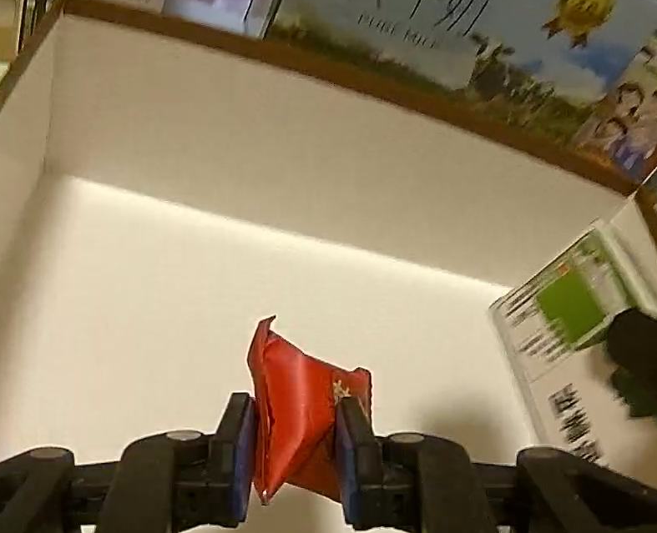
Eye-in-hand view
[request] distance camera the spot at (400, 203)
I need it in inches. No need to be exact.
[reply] 14
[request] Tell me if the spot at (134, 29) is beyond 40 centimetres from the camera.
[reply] No.
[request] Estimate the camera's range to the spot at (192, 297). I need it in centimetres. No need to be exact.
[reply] 32
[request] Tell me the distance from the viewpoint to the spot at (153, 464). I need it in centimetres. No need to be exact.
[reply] 9
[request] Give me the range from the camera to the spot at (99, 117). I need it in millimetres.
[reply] 300
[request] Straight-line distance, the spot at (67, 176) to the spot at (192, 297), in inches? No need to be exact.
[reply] 4
